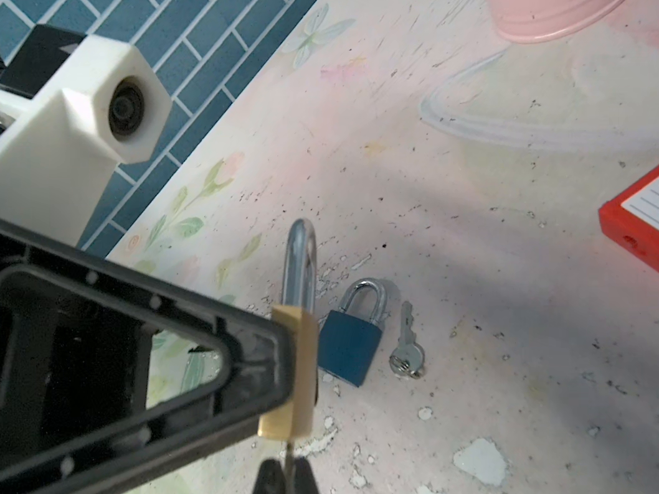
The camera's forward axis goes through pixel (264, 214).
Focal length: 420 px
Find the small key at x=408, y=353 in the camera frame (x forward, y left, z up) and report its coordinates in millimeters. (237, -72, -60)
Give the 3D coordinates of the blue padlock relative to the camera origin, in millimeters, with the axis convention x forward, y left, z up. (252, -42, -55)
